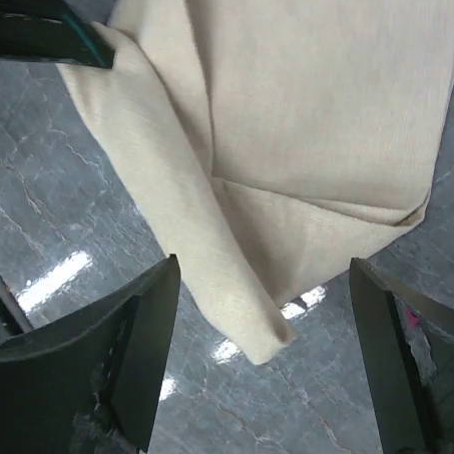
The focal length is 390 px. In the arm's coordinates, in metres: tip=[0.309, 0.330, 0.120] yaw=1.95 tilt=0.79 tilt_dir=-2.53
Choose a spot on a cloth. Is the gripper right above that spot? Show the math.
Cloth: at (267, 112)
Going straight down, the gripper lands at: (300, 233)
Offset right in the picture ≈ -0.024 m
Offset up in the picture ≈ 0.075 m
Picture right, in the arm's axes = (cos(yaw), sin(yaw)) = (cos(1.95), sin(1.95)) = (-0.370, 0.929)
Picture up, in the arm's axes = (-sin(yaw), cos(yaw)) = (-0.929, -0.370)
Move = offset right · picture right + offset up · picture up = -0.024 · (-0.370, 0.929) + 0.075 · (-0.929, -0.370) = (-0.061, -0.050) m
Target = tip + move = (0.309, 0.330) + (-0.061, -0.050) = (0.248, 0.280) m
Length of the move = √((-0.061)² + (-0.050)²) = 0.079 m
Lined up (within 0.02 m)? 0.079 ≥ 0.02, so no
